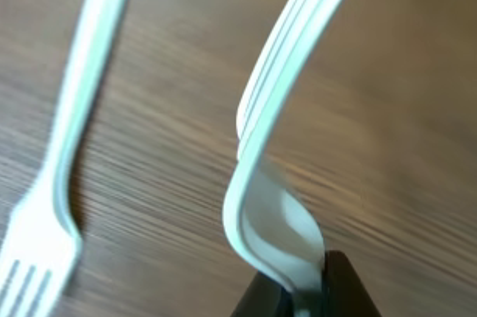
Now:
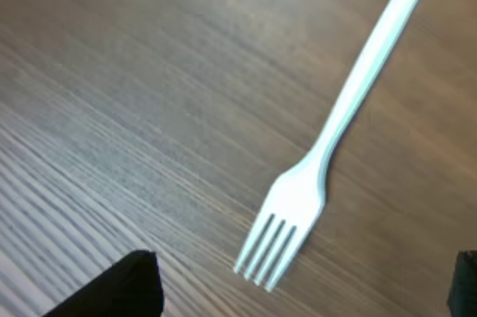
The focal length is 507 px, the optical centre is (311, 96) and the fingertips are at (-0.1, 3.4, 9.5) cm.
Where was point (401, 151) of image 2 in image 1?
[162, 149]
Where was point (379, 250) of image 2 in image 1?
[162, 274]
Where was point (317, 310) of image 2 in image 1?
out of view
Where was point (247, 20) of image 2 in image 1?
out of view
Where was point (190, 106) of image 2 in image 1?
out of view
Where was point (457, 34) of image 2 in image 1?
out of view
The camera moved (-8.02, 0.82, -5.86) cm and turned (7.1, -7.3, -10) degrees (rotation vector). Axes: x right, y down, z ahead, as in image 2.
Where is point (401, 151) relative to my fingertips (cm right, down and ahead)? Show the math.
Match in image 1: (162, 149)
Lens distortion: small
Without the rotation = (162, 149) rotated by (-7.1, 7.3, 10) degrees = (216, 190)
Disparity in x = 216 − 401 = -185 px
Pixels from centre = 216 − 311 = -95 px
Depth = (focal length × move right − pixels from centre × move ahead) / disparity = (507 × (-8.02) − (-95) × (-5.86)) / (-185) = (-4066.14 − 556.7) / (-185) = -4622.84 / (-185) = 25.0 cm
Right of the camera = (x − centre x) × depth / focal length = (401 − 311) × 25.0 / 507 = 4.4 cm
Down from the camera = (y − centre y) × depth / focal length = (151 − 96) × 25.0 / 507 = 2.7 cm
From the fingertips = (right, down, depth) − fingertips = (4.4, 2.7, 25.0) − (-0.1, 3.4, 9.5) = (4.5, -0.7, 15.5) cm
If I closed now, would that point be between the fingertips? no
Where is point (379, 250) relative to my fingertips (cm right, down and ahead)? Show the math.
Match in image 1: (162, 274)
Lens distortion: small
Without the rotation = (162, 274) rotated by (-7.1, 7.3, 10) degrees = (190, 316)
Disparity in x = 190 − 379 = -189 px
Pixels from centre = 190 − 311 = -121 px
Depth = (focal length × move right − pixels from centre × move ahead) / disparity = (507 × (-8.02) − (-121) × (-5.86)) / (-189) = (-4066.14 − 709.06) / (-189) = -4775.2 / (-189) = 25.3 cm
Right of the camera = (x − centre x) × depth / focal length = (379 − 311) × 25.3 / 507 = 3.4 cm
Down from the camera = (y − centre y) × depth / focal length = (250 − 96) × 25.3 / 507 = 7.7 cm
From the fingertips = (right, down, depth) − fingertips = (3.4, 7.7, 25.3) − (-0.1, 3.4, 9.5) = (3.5, 4.3, 15.8) cm
If I closed now, would that point be between the fingertips? no
